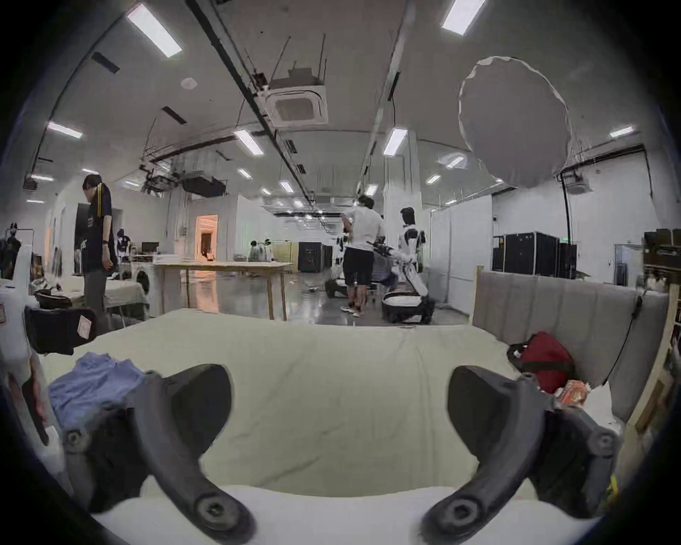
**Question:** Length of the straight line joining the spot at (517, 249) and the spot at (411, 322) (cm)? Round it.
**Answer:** 292 cm

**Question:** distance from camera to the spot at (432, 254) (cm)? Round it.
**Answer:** 379 cm

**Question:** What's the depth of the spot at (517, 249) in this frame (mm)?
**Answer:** 3005 mm

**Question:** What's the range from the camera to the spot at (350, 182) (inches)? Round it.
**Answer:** 313 in

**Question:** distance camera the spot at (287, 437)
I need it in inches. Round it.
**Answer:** 13 in

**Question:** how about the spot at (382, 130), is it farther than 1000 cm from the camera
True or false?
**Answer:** False

